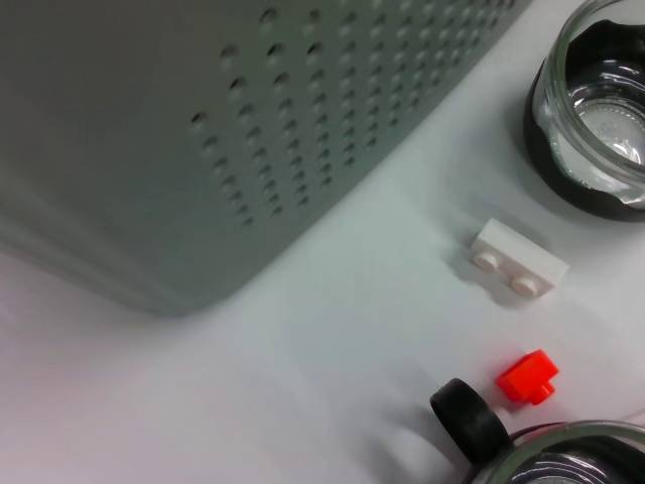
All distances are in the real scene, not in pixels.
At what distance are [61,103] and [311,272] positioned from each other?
0.503ft

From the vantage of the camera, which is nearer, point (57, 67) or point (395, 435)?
point (57, 67)

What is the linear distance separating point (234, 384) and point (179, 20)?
0.15m

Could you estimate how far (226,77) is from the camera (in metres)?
0.12

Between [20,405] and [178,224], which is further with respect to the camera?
[20,405]

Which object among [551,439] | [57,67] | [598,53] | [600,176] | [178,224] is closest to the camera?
[57,67]

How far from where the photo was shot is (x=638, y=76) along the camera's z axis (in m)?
0.24

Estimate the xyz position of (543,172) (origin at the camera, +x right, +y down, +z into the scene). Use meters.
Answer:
(0.082, -0.027, 0.224)

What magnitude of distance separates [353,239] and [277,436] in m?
0.08

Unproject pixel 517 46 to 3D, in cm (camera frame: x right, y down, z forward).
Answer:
(8.5, -8.4, 26.1)

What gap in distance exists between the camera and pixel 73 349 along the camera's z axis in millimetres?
230

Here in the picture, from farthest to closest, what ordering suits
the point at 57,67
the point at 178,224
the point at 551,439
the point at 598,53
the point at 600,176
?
1. the point at 598,53
2. the point at 600,176
3. the point at 551,439
4. the point at 178,224
5. the point at 57,67

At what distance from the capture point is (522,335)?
224 millimetres

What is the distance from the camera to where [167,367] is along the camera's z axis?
8.93 inches

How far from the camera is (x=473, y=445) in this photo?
182 millimetres

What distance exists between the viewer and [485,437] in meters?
0.18

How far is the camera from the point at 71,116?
0.301 ft

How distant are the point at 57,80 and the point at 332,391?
0.16 metres

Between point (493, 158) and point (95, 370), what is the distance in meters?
0.17

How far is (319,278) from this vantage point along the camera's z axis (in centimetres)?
23.4

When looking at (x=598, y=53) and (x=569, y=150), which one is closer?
(x=569, y=150)

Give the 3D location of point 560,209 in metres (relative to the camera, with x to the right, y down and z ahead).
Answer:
(0.094, -0.014, 0.238)

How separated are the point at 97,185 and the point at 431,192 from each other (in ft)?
0.52
